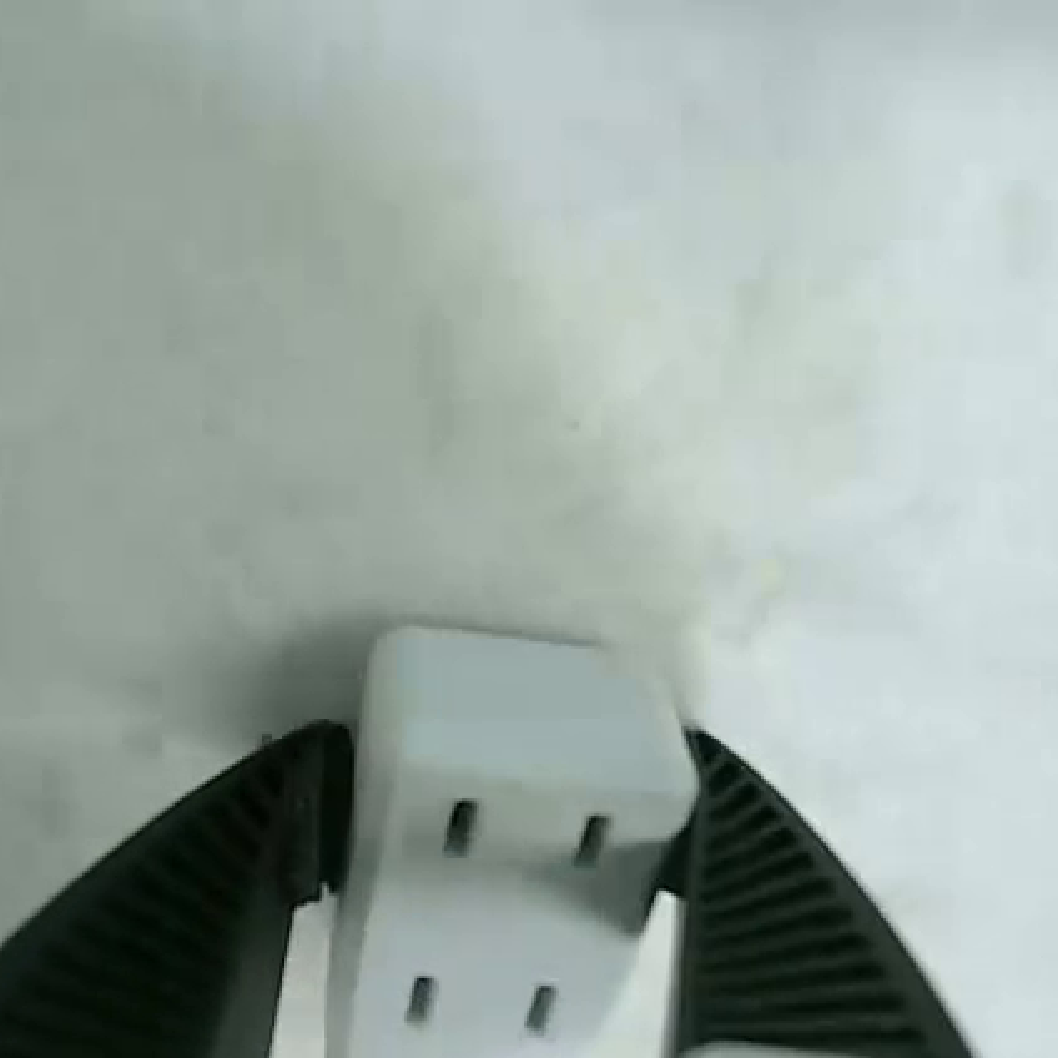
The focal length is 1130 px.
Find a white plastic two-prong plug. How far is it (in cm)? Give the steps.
Position in the image: (527, 779)
Endpoints: (351, 855), (651, 892)
Size in pixels = √((651 - 351)² + (892 - 855)²) = 302 px
True size ≈ 3.1 cm
Depth = focal length × true size / size in pixels = 1130 × 3.1 / 302 = 11.6 cm
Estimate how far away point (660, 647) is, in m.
0.133
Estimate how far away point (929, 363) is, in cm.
11.5
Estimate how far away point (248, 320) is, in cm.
11.8
